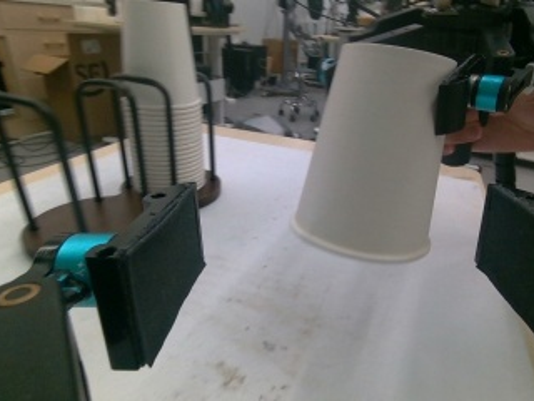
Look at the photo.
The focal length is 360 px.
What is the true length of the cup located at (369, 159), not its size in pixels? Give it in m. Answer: 0.092 meters.
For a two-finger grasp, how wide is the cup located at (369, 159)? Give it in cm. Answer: 5.9 centimeters.
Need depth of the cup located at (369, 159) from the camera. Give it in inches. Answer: 6.3 inches.
